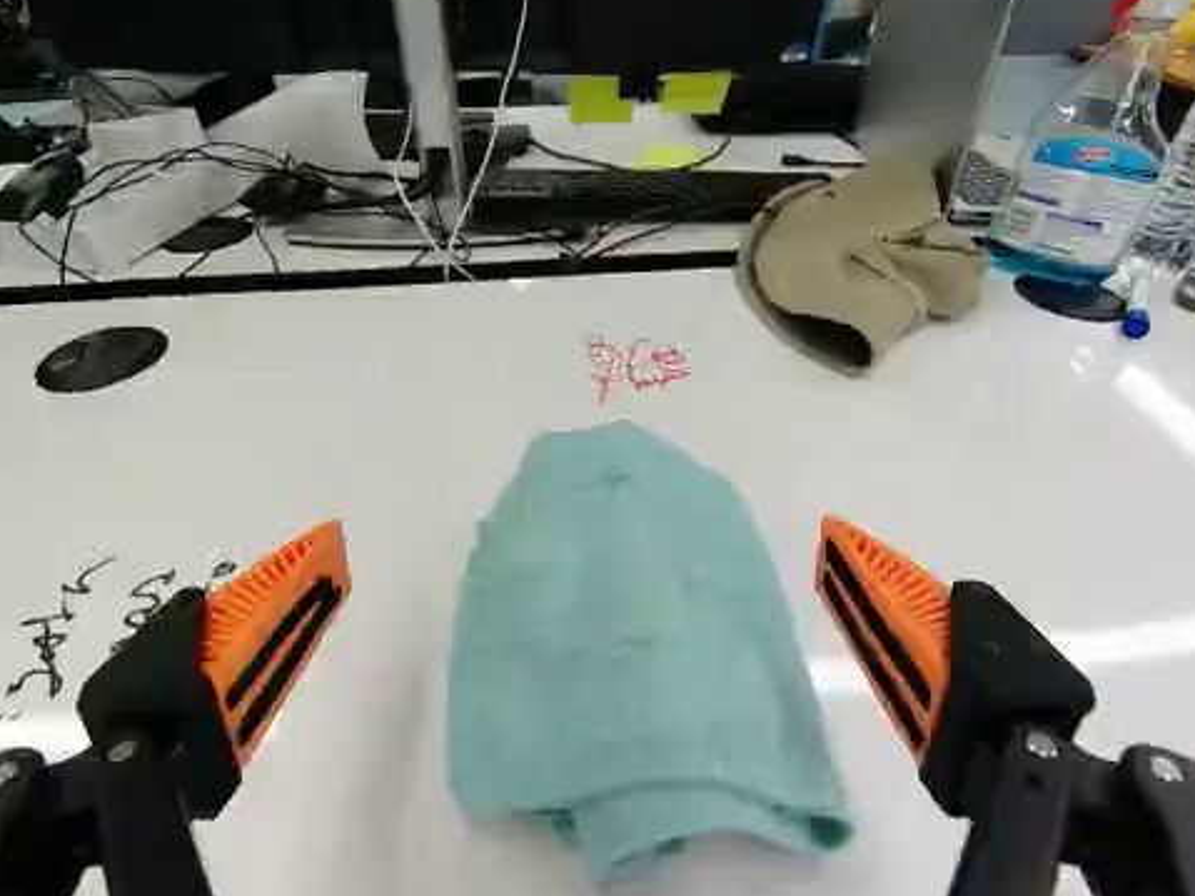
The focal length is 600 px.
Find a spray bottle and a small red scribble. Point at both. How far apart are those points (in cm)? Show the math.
Spray bottle: at (1101, 133), depth ≈ 48.7 cm
Small red scribble: at (637, 368), depth ≈ 45.2 cm
Offset across the image ≈ 43.8 cm
Depth offset = 48.7 - 45.2 = 3.5 cm
Distance = sqrt(offset across the image^2 + depth offset^2) = sqrt(43.8^2 + 3.5^2) = 43.9 cm
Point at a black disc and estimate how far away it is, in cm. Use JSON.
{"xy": [101, 360], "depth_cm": 44.3}
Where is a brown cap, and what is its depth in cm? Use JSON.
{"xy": [866, 258], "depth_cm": 51.9}
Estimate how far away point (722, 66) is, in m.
0.634
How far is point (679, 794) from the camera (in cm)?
17.8
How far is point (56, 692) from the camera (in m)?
0.253
